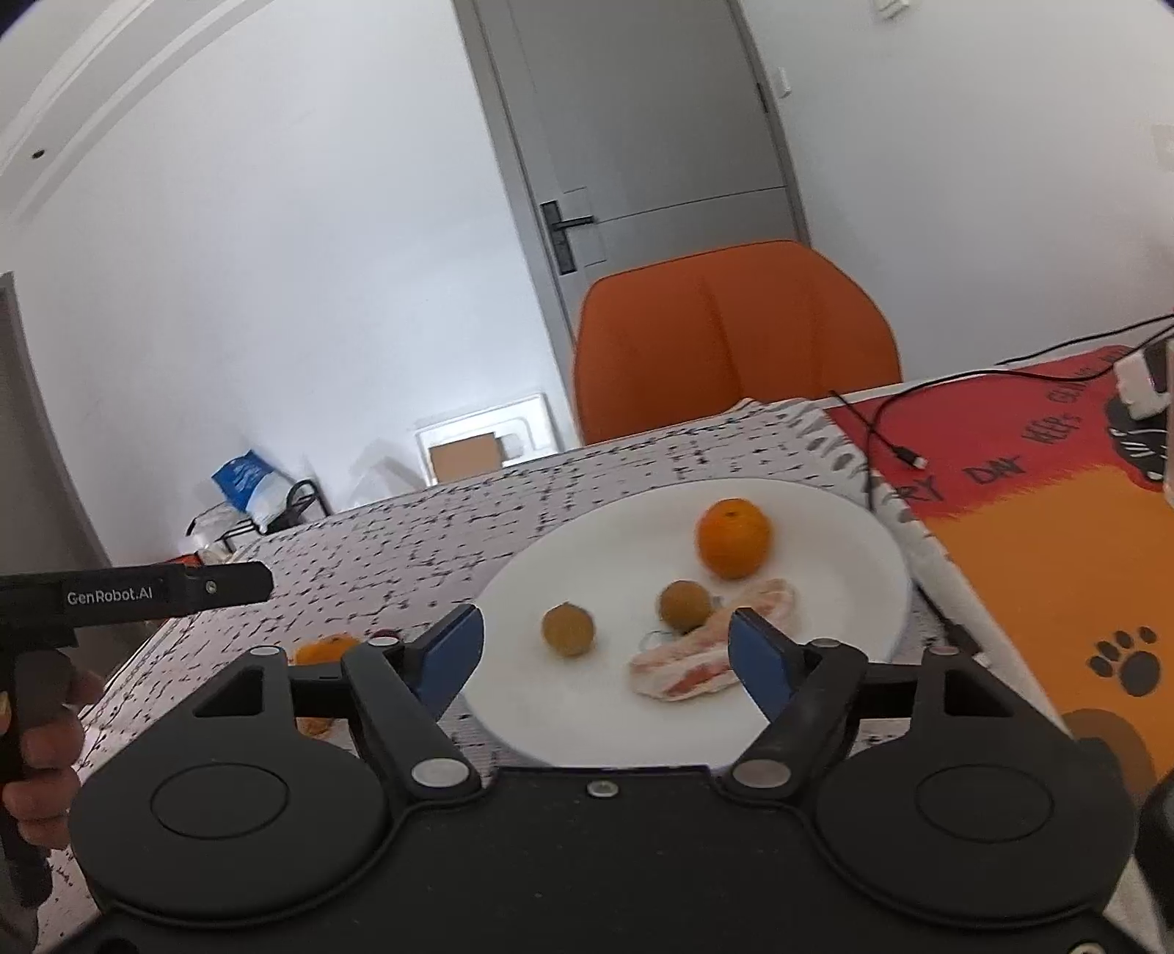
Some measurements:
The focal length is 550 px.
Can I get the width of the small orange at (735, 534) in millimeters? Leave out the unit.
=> 40
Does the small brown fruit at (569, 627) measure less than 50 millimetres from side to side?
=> yep
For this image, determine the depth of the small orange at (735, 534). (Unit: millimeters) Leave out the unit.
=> 271
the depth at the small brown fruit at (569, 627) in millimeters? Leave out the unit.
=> 258
